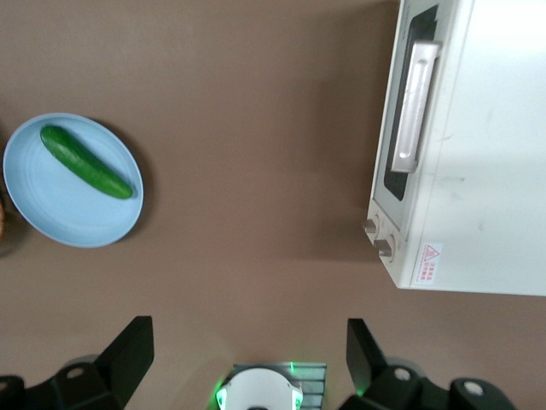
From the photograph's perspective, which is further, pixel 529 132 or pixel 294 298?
pixel 294 298

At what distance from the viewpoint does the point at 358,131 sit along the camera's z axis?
0.538 metres

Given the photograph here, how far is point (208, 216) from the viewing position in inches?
23.11

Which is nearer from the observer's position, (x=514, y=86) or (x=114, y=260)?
(x=514, y=86)

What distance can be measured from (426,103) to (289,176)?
0.265m

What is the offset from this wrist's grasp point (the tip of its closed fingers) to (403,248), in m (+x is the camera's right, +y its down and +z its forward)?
(0.161, -0.001, 0.237)

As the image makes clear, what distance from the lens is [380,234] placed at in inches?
18.78

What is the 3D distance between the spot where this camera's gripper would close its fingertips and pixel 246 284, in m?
0.492

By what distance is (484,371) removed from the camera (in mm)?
715

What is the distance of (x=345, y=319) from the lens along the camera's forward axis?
0.666 metres

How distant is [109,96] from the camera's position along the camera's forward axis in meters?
0.515

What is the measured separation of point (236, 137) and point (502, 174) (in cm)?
37.1

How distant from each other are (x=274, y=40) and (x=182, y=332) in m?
0.572

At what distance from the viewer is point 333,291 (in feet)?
2.109

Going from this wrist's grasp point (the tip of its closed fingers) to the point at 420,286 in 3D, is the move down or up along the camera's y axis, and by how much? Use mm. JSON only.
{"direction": "down", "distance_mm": 45}

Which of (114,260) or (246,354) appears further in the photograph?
(246,354)

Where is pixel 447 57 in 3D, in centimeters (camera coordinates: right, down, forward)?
(16.5, -14.3, 31.4)

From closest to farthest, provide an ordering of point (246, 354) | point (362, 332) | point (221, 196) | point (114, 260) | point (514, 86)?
point (362, 332), point (514, 86), point (221, 196), point (114, 260), point (246, 354)

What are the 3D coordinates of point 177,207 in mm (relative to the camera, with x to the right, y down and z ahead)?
(-176, 4, 581)

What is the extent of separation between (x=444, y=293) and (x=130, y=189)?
2.031 ft

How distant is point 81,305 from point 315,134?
0.561 m

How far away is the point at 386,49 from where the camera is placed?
1.627 ft

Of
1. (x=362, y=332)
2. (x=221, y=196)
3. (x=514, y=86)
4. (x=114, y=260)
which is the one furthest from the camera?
(x=114, y=260)

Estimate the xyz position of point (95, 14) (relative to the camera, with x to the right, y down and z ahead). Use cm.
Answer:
(-26.5, -27.9, 47.7)

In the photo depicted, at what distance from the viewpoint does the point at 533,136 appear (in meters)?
0.334

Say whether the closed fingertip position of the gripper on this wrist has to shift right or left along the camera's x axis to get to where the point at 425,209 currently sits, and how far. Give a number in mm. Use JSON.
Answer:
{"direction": "right", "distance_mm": 175}

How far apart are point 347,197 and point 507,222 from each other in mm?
252
